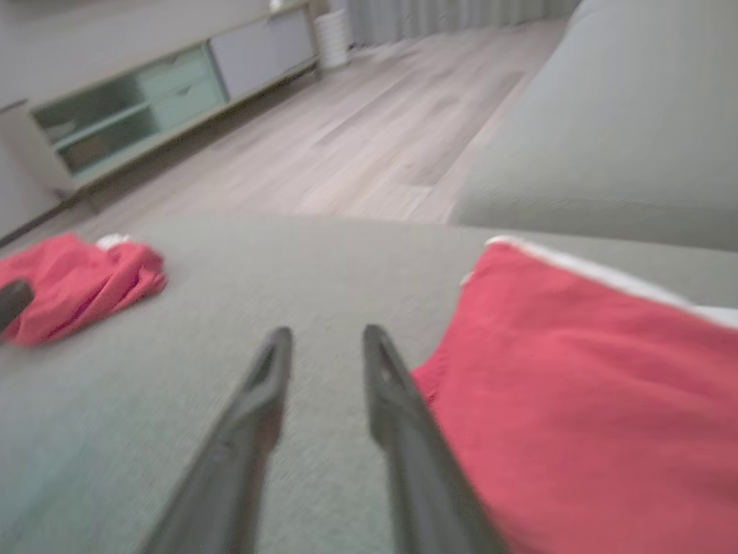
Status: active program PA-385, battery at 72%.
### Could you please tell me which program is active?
PA-385

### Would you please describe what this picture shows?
A gripper's two dark fingers reach over a grey-green upholstered surface with red cloth items on it, with a low cabinet and a pale plank floor in the background.

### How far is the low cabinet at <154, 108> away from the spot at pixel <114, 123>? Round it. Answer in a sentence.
The estimated distance from the spot at pixel <114, 123> to the low cabinet at <154, 108> is 0.2 m.

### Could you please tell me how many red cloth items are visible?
Two

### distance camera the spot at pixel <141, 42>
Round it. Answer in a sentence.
The camera is separated from the spot at pixel <141, 42> by 2.1 m.

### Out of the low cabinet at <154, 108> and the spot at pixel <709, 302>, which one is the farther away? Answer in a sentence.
Of the low cabinet at <154, 108> and the spot at pixel <709, 302>, the one sitting further away is the low cabinet at <154, 108>.

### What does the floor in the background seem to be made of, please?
Wood or wood-look planks

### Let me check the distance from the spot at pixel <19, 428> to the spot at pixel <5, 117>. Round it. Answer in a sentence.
Going straight from the spot at pixel <19, 428> to the spot at pixel <5, 117> covers 2.0 m.

